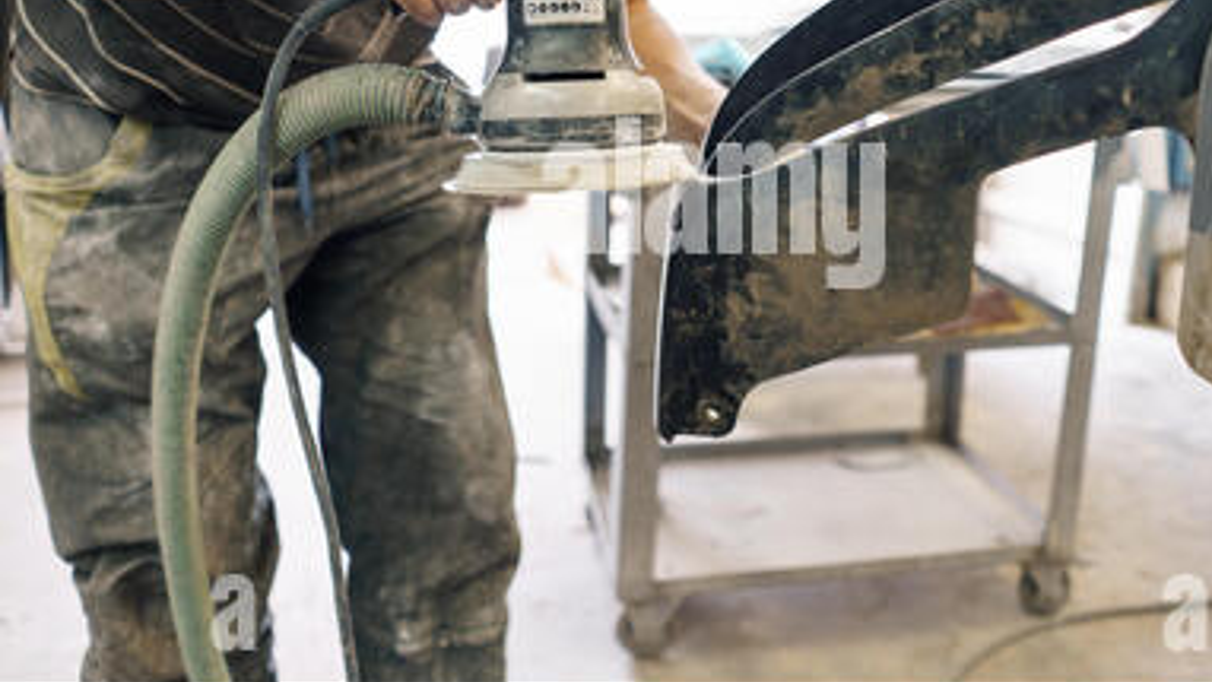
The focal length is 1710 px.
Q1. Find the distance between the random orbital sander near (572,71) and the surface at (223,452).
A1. 1.7 ft

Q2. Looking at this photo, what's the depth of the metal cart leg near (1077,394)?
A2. 7.1 ft

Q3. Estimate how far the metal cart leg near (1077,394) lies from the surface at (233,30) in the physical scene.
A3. 4.1 ft

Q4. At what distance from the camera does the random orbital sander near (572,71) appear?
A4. 3.5 ft

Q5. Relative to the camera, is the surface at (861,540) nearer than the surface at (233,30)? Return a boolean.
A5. False

